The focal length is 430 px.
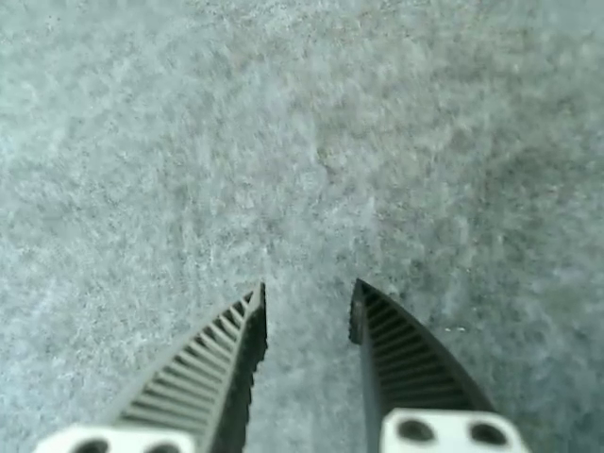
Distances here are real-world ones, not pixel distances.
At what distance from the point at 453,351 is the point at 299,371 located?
0.177ft

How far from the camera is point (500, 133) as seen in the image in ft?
0.521

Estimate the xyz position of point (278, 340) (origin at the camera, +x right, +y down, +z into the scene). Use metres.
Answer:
(-0.008, 0.042, 0.160)

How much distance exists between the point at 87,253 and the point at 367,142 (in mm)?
134

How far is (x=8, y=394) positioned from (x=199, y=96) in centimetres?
15.7

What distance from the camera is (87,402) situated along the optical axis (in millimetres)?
175

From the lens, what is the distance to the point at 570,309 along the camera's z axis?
138mm

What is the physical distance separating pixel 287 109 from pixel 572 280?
12.6 centimetres

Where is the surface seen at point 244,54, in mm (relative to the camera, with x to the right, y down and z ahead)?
(-26, -81, 200)

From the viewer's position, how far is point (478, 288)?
0.482 feet

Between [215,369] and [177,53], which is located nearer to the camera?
[215,369]

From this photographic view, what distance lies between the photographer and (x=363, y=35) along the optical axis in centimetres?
18.6

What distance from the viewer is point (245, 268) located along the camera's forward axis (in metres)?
0.172

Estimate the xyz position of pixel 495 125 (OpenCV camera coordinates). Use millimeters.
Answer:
(73, -38, 160)

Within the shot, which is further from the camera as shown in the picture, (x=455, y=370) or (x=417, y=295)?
(x=417, y=295)

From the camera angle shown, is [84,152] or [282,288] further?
[84,152]

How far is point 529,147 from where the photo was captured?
0.508 feet

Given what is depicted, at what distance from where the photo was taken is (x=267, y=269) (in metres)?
0.169

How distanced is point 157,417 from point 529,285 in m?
0.122

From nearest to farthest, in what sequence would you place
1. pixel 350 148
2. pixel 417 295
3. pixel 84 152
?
pixel 417 295 → pixel 350 148 → pixel 84 152

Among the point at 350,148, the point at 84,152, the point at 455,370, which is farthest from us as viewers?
the point at 84,152

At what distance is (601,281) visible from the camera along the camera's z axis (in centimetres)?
13.8

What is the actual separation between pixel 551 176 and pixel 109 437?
0.154 m
